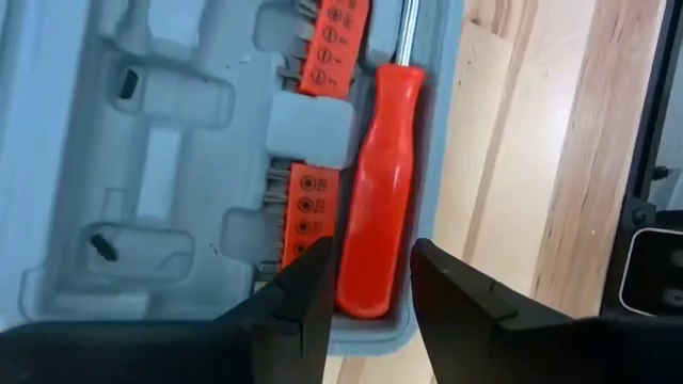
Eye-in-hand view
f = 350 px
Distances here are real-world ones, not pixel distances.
(1) Can you estimate how far the spot at (x=21, y=230) is from the spot at (x=564, y=273)? Answer in a sentence.
Solution: From the spot at (x=564, y=273) to the spot at (x=21, y=230) it is 8.7 inches.
(2) Roughly how much farther back than the spot at (x=21, y=230) is the spot at (x=514, y=82)? Answer in a sentence.
Solution: Relative to the spot at (x=21, y=230), the spot at (x=514, y=82) is further back by 3.1 inches.
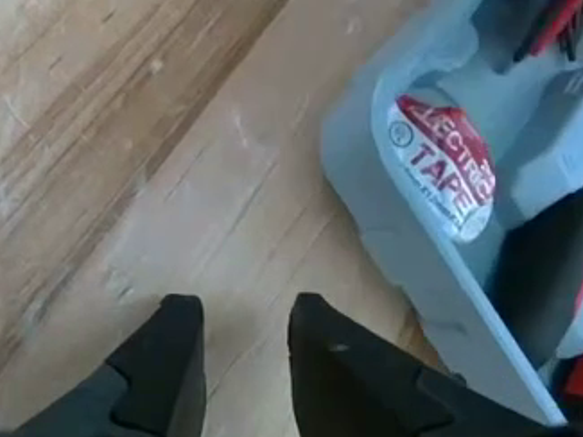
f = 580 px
(3) Can you estimate how far the spot at (x=573, y=364) is from the spot at (x=110, y=235)? Answer in a sentence.
Solution: From the spot at (x=110, y=235) to the spot at (x=573, y=364) it is 4.4 inches.
(4) Roughly how much farther back than the spot at (x=339, y=233) is the spot at (x=573, y=364)? Answer in a sentence.
Solution: Relative to the spot at (x=339, y=233), the spot at (x=573, y=364) is further back by 1.0 inches.
